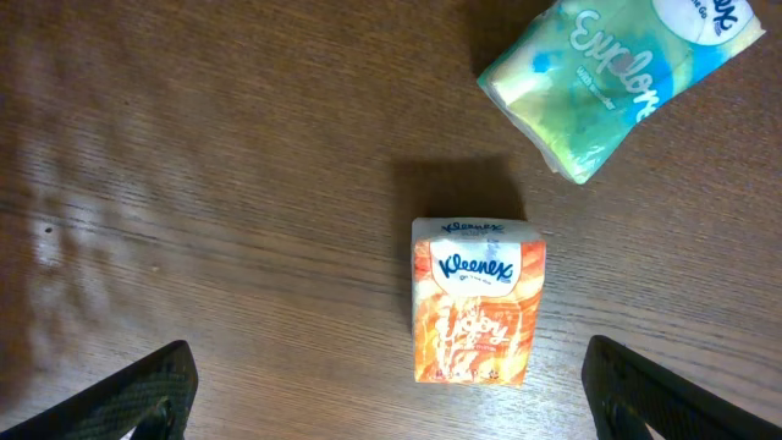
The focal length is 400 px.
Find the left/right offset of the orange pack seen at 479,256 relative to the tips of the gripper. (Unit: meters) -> 0.034 m to the right
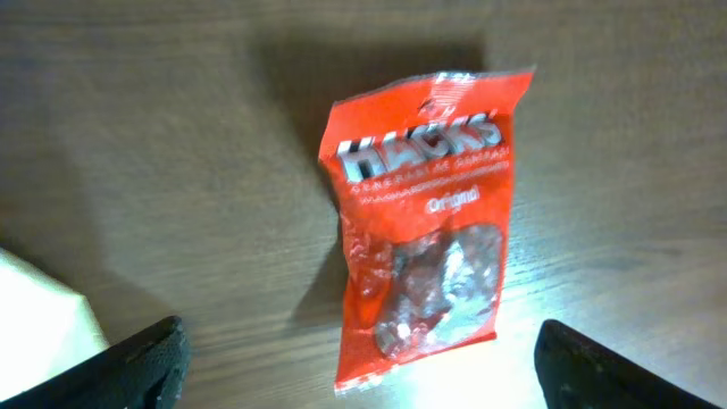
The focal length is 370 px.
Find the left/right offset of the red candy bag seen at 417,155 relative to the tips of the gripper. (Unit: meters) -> 0.026 m to the right
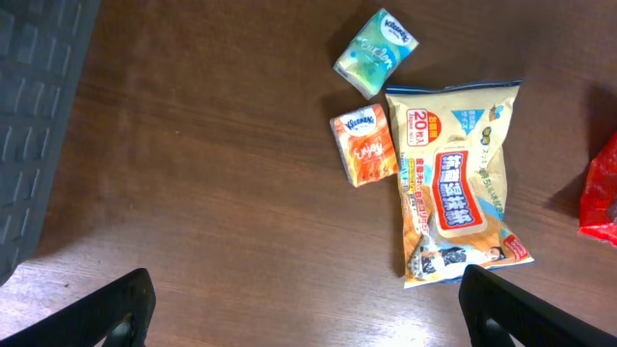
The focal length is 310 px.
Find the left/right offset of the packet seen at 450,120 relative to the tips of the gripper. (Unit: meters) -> 0.144 m to the right
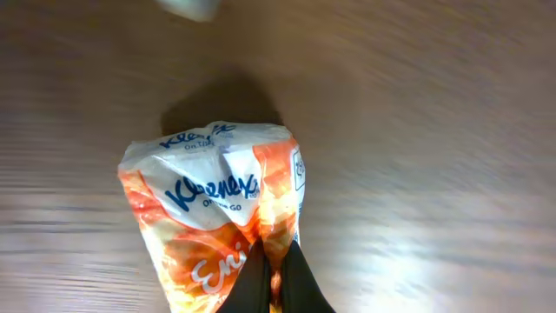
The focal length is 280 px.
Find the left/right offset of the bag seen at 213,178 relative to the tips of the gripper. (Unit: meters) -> 0.018 m to the left
